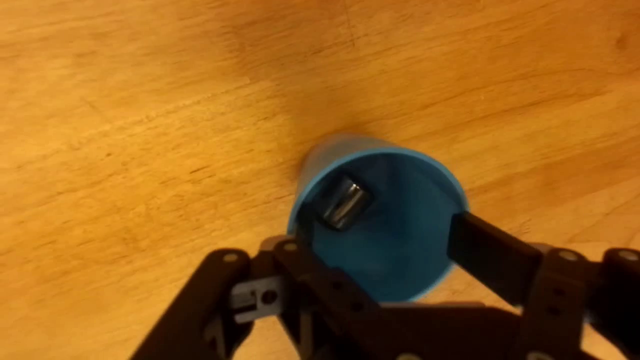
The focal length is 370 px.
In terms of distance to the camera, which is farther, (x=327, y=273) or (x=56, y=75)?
(x=56, y=75)

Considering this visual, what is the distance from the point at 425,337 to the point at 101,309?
0.22 metres

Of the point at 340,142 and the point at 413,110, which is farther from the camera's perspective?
the point at 413,110

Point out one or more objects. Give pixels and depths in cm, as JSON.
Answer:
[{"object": "small shiny dark metal cylinder", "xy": [345, 204], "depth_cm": 22.2}]

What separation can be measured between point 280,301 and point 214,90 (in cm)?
13.2

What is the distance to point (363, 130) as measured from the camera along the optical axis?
0.745 feet

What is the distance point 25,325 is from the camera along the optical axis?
225 mm

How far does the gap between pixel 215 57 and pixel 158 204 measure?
3.61 inches

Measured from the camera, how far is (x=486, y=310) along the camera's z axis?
3.73 inches

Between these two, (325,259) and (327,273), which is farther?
(325,259)

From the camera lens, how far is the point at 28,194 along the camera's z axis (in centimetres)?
20.1

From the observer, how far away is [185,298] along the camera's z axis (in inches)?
3.70

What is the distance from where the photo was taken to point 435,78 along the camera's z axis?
0.23 metres

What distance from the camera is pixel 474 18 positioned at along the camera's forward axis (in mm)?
219

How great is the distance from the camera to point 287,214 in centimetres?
23.5

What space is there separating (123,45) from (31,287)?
0.503 ft

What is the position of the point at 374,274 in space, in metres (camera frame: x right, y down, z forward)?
(0.028, 0.049, 0.192)

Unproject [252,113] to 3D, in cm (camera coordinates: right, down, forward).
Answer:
(-4.0, -3.9, 21.1)
